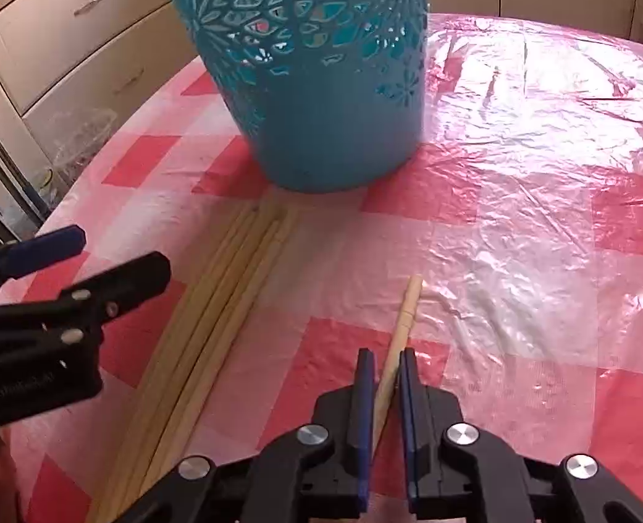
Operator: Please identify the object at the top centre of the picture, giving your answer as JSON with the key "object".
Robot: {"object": "turquoise container with a cut-out floral pattern"}
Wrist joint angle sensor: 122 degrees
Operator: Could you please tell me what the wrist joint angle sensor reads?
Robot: The wrist joint angle sensor reads 122 degrees.
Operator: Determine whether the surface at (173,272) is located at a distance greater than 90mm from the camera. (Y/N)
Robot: Y.
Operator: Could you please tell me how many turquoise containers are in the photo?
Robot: There is one turquoise container.
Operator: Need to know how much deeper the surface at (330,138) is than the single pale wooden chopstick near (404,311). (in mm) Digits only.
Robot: 22
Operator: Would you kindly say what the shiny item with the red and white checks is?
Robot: It is a plastic tablecloth.
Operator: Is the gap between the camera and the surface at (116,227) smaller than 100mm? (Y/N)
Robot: N.
